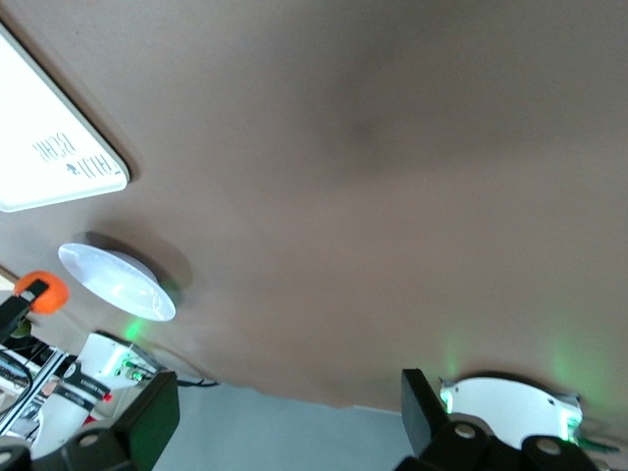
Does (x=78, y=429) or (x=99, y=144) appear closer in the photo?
(x=99, y=144)

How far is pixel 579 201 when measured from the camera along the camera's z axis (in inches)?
11.58

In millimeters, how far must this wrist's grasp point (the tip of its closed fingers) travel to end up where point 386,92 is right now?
213

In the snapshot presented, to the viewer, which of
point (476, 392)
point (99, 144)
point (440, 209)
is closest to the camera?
point (440, 209)

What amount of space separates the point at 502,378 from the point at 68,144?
2.131 feet

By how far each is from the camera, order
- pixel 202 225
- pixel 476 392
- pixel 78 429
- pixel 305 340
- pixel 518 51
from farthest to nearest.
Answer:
pixel 78 429
pixel 305 340
pixel 476 392
pixel 202 225
pixel 518 51

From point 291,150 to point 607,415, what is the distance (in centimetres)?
55.8

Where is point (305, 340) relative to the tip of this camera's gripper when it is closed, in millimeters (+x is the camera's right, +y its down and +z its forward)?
(-8, 121, 498)

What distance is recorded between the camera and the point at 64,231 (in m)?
0.649

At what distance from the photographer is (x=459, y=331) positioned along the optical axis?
1.577ft

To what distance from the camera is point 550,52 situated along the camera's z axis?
0.228 metres

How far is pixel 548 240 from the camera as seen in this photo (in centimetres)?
33.2

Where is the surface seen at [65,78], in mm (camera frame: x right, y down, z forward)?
(-253, -159, 379)

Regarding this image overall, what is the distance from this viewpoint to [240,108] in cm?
33.5

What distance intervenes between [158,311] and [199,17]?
54.4cm

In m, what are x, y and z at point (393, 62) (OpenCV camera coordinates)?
(0.054, -0.122, 0.263)

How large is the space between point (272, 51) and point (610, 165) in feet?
0.848

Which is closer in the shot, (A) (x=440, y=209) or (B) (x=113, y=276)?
(A) (x=440, y=209)

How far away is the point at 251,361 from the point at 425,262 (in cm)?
56.4

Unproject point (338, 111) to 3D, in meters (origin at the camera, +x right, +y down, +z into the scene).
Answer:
(0.018, -0.101, 0.306)

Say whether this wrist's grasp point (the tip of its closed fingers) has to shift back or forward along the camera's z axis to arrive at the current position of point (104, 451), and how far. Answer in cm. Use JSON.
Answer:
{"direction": "back", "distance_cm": 6.6}

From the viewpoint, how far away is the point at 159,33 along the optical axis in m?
0.306

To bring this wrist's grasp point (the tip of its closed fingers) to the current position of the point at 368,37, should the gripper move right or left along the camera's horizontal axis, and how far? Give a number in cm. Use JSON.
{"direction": "right", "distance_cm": 4.6}

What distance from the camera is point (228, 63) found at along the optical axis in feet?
1.003

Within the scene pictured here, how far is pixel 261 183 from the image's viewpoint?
0.398 metres

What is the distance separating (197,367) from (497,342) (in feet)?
2.664

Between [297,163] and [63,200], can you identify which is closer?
[297,163]
